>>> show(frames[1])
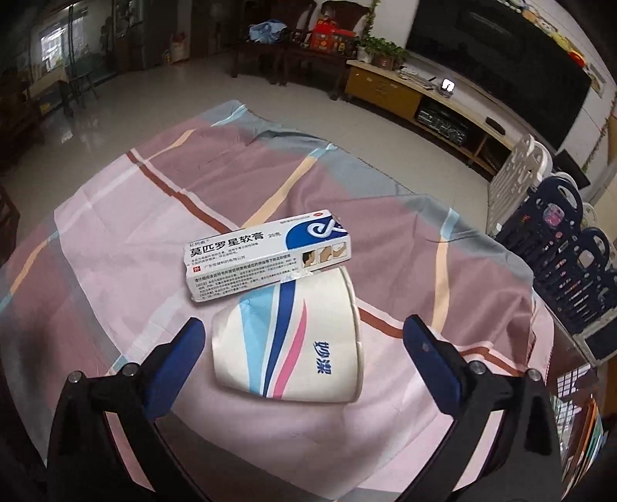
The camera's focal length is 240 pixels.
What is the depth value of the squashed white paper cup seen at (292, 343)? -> Approximately 11.8 cm
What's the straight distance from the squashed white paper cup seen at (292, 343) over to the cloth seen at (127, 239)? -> Approximately 19.4 cm
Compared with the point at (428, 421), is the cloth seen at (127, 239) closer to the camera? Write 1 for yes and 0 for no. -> 0
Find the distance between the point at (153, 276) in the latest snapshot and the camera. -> Approximately 17.4 cm
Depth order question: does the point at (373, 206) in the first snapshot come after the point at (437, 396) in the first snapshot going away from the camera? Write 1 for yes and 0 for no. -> 1
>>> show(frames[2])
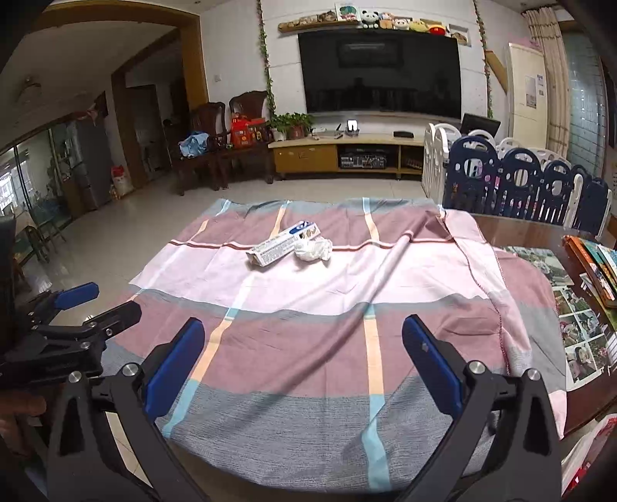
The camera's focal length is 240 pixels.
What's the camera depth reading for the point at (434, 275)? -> Approximately 32.0 cm
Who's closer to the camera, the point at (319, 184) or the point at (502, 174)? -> The point at (502, 174)
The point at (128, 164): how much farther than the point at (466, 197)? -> Approximately 197.7 cm
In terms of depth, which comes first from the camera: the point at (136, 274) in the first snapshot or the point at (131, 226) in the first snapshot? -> The point at (136, 274) in the first snapshot
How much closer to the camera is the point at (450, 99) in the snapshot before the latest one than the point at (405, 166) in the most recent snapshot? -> 60.9 cm
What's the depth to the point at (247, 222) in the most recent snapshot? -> Approximately 52.6 cm
